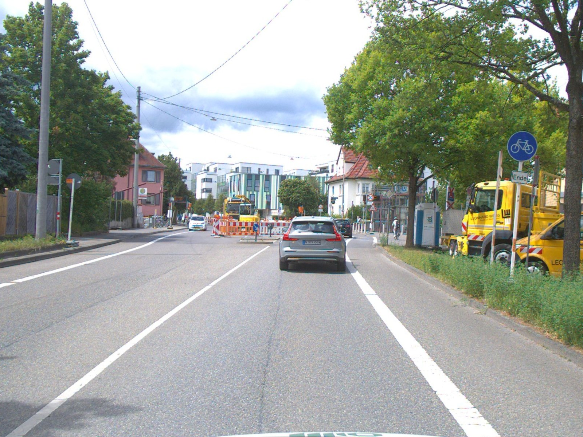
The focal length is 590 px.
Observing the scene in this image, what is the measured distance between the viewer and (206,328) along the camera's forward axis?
7.93 meters

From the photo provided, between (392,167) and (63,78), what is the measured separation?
1758 cm

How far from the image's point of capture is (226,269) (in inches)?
644

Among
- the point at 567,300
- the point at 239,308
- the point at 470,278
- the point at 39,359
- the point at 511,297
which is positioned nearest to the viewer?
the point at 39,359

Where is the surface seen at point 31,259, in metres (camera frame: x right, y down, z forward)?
(-7.71, 1.15, 17.64)

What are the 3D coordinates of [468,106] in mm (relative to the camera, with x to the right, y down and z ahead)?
(7875, -4725, 25926)

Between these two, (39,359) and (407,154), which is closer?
(39,359)

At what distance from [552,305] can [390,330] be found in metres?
2.27

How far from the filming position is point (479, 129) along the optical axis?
1122 inches

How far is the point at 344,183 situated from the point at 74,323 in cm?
7204

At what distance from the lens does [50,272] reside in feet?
49.1

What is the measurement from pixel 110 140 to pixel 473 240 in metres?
22.1

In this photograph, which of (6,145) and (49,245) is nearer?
(49,245)

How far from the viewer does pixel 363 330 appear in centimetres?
798

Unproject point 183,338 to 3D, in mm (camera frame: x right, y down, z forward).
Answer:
(-1322, 1408, 7254)

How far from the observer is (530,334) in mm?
7712

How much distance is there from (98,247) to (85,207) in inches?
359

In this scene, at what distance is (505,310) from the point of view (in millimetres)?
9012

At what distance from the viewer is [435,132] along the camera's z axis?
27.1m

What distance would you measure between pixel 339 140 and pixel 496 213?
15205 millimetres

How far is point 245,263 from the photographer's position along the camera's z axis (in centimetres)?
1826

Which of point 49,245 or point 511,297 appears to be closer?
point 511,297

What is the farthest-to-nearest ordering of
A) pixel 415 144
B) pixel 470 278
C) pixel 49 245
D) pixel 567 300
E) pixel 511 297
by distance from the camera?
pixel 415 144
pixel 49 245
pixel 470 278
pixel 511 297
pixel 567 300
